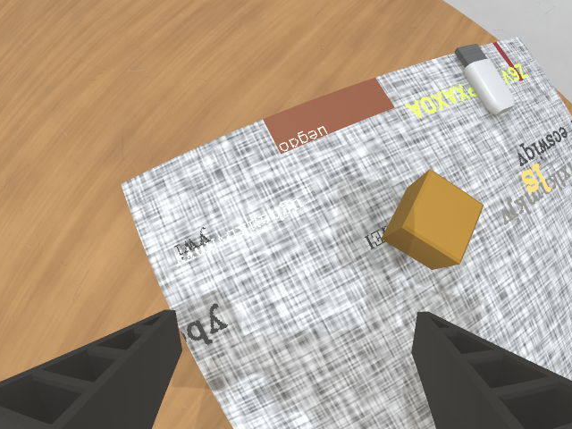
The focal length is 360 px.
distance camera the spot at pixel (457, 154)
19.0 cm
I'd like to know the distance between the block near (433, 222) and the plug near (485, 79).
11.6 cm
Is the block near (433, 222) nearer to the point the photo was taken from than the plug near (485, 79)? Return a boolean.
true
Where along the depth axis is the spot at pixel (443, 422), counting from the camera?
8.3 cm
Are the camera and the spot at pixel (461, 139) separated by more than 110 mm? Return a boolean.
true
